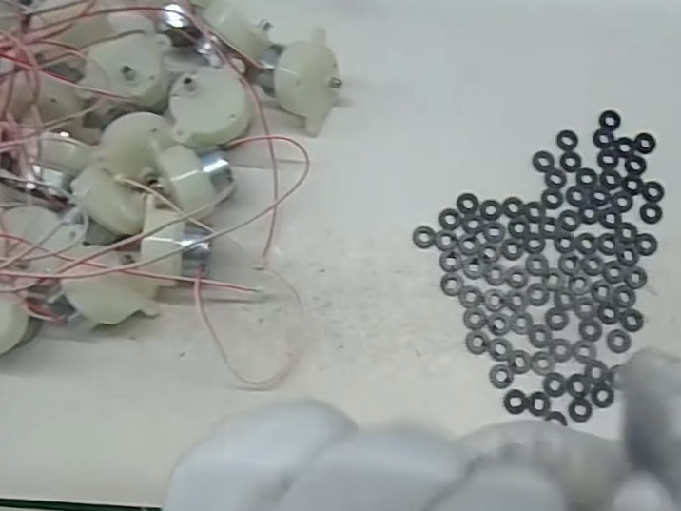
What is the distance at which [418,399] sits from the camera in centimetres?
24.5

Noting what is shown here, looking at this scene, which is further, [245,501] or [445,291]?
[445,291]

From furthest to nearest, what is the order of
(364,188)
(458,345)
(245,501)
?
(364,188), (458,345), (245,501)

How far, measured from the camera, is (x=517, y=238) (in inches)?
10.19

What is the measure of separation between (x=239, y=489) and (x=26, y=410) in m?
0.190

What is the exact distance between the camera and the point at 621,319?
0.243m

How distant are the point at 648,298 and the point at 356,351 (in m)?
0.135

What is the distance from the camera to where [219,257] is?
27.4 cm

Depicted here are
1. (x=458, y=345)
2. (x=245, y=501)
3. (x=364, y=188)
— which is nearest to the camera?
(x=245, y=501)

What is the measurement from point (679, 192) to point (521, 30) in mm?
112

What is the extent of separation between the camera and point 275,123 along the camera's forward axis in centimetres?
28.3

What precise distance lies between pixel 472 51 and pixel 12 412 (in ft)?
0.871

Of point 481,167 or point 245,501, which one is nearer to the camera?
point 245,501

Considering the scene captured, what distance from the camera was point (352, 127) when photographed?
0.932 feet

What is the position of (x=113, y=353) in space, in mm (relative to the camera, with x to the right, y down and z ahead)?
(-96, 43, 267)

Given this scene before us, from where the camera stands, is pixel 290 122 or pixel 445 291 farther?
pixel 290 122

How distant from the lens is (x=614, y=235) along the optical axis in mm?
253

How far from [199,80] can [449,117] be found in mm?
115

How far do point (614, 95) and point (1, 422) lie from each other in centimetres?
31.5

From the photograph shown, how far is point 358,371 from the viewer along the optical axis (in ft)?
0.825

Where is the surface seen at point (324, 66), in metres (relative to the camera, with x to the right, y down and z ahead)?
(-0.005, -0.085, 0.269)

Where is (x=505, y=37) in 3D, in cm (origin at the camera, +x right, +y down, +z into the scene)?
(8.4, -11.0, 28.5)

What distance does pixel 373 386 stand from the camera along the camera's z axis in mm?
248
